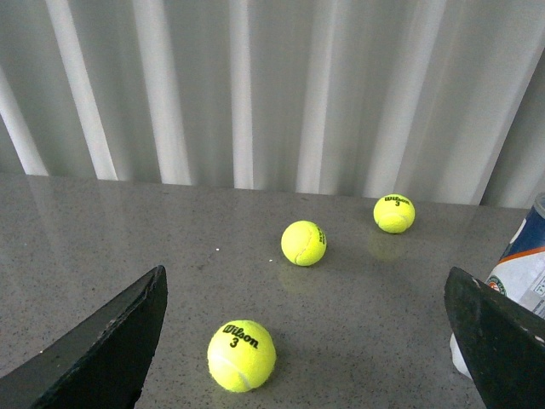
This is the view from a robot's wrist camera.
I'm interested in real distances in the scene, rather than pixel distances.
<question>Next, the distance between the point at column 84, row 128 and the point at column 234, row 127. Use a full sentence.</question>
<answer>The distance of the point at column 84, row 128 from the point at column 234, row 127 is about 29.6 cm.</answer>
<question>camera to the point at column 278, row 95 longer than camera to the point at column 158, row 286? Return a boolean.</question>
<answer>true</answer>
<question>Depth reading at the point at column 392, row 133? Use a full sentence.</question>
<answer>The camera is separated from the point at column 392, row 133 by 64.3 cm.</answer>
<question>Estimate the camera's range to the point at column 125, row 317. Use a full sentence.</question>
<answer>Along the camera's viewing axis, the point at column 125, row 317 is 7.6 cm out.</answer>
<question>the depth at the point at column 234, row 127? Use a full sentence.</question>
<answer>The depth at the point at column 234, row 127 is 65.8 cm.</answer>
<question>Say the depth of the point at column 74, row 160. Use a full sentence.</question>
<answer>Seen from the camera, the point at column 74, row 160 lies at a depth of 74.1 cm.</answer>
